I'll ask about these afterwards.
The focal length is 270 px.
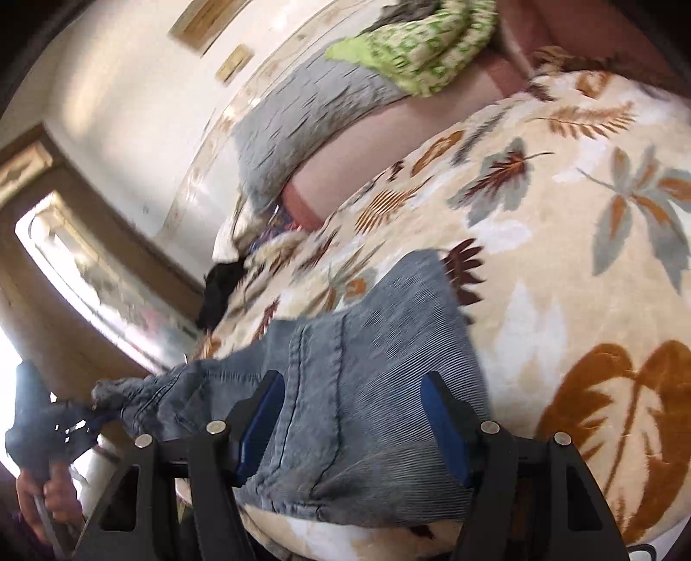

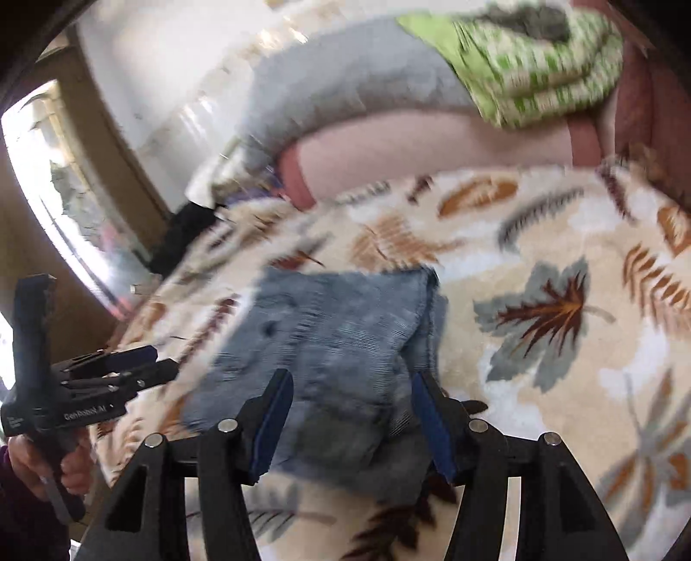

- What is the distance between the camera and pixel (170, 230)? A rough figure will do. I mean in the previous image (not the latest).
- 1.24 m
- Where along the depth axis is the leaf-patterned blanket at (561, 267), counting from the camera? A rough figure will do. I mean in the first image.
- 0.13 m
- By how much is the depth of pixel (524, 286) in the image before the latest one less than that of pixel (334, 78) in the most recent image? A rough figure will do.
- 0.27 m
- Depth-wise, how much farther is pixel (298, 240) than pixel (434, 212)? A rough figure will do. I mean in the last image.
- 0.11 m
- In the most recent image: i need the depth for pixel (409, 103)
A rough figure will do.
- 0.42 m
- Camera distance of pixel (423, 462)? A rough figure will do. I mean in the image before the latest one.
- 0.11 m
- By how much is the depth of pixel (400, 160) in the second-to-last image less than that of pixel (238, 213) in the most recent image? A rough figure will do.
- 0.09 m
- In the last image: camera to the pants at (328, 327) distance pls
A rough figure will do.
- 0.24 m
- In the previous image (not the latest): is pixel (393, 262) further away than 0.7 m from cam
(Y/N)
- N
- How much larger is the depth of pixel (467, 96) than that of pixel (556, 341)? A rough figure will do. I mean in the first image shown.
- 0.33 m
